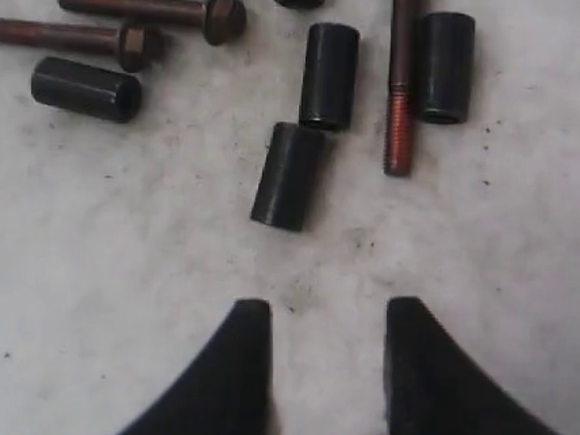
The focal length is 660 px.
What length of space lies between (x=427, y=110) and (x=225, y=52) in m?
0.075

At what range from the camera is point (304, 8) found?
8.69 inches

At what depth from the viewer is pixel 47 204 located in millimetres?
237

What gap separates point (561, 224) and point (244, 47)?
0.390 feet

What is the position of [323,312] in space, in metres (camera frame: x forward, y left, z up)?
(0.213, -0.011, -0.030)

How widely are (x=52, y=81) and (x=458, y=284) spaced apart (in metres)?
0.148

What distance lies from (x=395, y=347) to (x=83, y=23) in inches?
7.27

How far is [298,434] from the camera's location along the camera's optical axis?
21.3cm

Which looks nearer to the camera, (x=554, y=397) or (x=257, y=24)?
(x=554, y=397)

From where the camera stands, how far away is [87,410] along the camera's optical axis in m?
0.229

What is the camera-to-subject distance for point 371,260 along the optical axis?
211 mm

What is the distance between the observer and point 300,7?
0.220 m

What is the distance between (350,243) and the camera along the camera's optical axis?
21.3cm

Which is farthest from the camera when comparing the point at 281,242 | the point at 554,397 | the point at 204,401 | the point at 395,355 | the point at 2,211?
the point at 2,211

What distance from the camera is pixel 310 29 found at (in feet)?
0.682

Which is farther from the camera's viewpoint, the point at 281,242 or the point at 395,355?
the point at 281,242

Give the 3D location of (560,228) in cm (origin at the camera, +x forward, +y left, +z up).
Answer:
(19.8, -8.2, -0.4)

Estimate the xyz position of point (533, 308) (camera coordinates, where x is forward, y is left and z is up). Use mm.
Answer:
(199, -73, -27)

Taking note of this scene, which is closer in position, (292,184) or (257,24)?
(292,184)

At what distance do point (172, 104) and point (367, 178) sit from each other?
2.87 inches

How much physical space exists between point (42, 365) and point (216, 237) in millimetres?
73

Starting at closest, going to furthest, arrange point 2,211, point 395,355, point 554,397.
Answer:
point 395,355 → point 554,397 → point 2,211

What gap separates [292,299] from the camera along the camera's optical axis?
216mm
